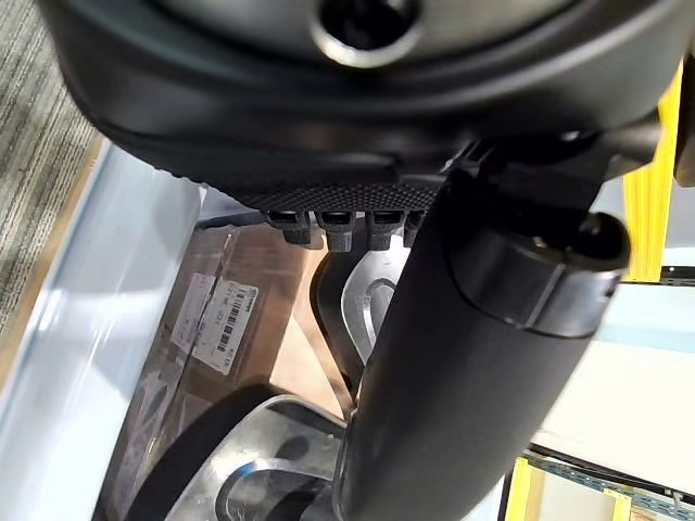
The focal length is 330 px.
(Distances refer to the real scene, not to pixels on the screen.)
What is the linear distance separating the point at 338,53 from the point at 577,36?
30 millimetres

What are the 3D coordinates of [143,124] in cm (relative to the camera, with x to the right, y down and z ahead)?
(-3.4, -2.4, 5.2)

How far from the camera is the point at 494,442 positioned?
8.2cm

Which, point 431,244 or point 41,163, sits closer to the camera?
point 431,244

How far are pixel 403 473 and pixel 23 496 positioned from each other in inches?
8.63

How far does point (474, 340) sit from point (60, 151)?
3.009ft

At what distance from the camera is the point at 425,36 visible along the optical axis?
41mm

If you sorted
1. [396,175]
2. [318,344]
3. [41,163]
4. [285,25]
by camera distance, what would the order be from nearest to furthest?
[285,25], [396,175], [318,344], [41,163]

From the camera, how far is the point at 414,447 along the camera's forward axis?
0.286ft

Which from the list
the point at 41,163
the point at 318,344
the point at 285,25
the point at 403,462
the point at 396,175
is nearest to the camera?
the point at 285,25

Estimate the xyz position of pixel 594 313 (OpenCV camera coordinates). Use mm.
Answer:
(44, 7, 63)

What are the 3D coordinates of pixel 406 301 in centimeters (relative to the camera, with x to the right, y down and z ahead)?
(1.0, 0.6, 7.7)

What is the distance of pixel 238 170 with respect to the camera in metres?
0.063

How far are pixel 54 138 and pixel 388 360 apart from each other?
90.8 cm

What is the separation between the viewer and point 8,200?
0.620 m

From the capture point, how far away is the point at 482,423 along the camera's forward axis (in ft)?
0.261

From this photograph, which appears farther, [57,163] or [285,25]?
[57,163]

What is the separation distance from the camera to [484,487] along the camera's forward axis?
0.299 feet

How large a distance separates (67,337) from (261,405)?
108 millimetres

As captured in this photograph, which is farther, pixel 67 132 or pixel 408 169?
pixel 67 132

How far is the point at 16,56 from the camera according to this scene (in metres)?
0.611

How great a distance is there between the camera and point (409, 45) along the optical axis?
1.65 inches

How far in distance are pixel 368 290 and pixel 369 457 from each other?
177 millimetres
